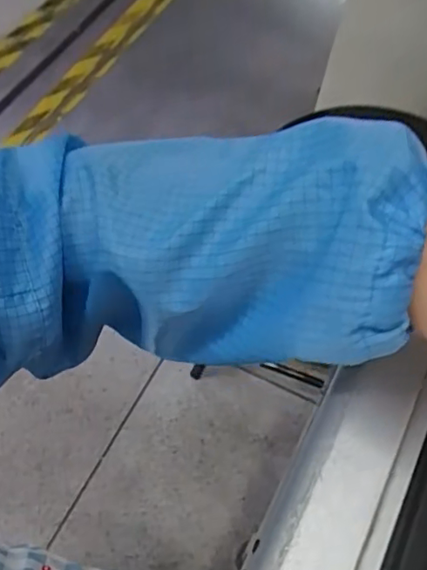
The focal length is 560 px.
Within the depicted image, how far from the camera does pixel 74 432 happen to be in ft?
3.383

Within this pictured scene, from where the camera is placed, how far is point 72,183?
282 mm

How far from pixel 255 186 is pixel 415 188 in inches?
2.52

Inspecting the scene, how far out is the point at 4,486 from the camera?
3.150 feet

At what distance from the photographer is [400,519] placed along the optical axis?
256 millimetres

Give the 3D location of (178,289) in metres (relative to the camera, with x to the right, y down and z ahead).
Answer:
(-0.017, 0.003, 0.262)

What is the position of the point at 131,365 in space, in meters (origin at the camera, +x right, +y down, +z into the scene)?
(-0.165, 0.162, 1.105)

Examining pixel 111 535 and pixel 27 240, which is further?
pixel 111 535

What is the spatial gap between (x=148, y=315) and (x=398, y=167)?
5.18 inches

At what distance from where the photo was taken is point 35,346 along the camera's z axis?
0.282 m

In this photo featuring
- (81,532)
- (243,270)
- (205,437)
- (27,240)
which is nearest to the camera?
(243,270)

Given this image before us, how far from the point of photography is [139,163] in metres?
0.295

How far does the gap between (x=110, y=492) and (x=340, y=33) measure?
100.1 cm

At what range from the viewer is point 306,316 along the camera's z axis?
9.15 inches

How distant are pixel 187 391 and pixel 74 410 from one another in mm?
223

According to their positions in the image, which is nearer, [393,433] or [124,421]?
[393,433]

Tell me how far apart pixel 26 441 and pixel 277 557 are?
34.31 inches

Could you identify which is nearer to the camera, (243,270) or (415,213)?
(415,213)

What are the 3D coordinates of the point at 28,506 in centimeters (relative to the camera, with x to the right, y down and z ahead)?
(-33.0, 39.6, 94.7)

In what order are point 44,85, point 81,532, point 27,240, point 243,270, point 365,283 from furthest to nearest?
point 44,85, point 81,532, point 27,240, point 243,270, point 365,283

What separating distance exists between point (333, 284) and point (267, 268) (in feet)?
0.114

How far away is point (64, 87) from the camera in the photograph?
60.83 inches

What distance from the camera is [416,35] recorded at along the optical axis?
939mm
